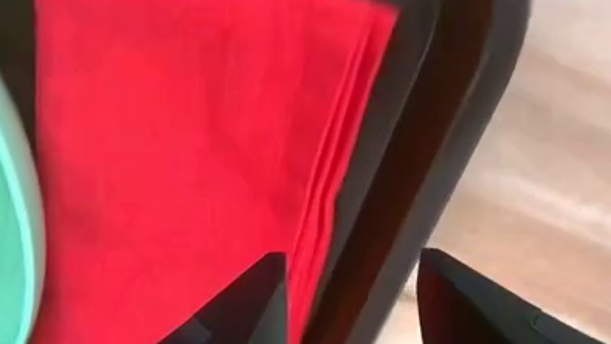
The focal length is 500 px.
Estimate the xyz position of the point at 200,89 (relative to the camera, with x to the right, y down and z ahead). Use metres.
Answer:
(-0.036, -0.028, 0.172)

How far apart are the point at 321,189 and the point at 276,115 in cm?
3.0

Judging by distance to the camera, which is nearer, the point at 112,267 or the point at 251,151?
the point at 251,151

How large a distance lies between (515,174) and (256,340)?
13.4cm

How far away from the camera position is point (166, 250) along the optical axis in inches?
7.92

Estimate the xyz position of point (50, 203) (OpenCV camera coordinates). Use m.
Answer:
(-0.103, 0.013, 0.201)

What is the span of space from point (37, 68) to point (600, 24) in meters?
0.189

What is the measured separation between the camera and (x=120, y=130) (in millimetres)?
185

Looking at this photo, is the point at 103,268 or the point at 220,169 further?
the point at 103,268

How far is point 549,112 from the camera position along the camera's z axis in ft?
0.538

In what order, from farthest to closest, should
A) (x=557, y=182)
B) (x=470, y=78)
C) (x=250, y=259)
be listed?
(x=250, y=259), (x=557, y=182), (x=470, y=78)

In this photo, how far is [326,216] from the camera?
0.591ft

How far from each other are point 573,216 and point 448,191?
53 mm

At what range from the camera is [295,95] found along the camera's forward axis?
16.5 centimetres

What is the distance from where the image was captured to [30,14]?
0.178 m

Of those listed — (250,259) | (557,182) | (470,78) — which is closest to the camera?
(470,78)

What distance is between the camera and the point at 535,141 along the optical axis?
16.8cm

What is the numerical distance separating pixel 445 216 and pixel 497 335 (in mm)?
120

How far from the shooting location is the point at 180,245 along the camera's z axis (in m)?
0.199

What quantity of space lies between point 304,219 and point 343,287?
0.105 feet

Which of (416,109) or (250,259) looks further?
(250,259)

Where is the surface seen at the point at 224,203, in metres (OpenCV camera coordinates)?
(-0.031, 0.012, 0.189)

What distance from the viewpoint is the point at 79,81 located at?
180mm
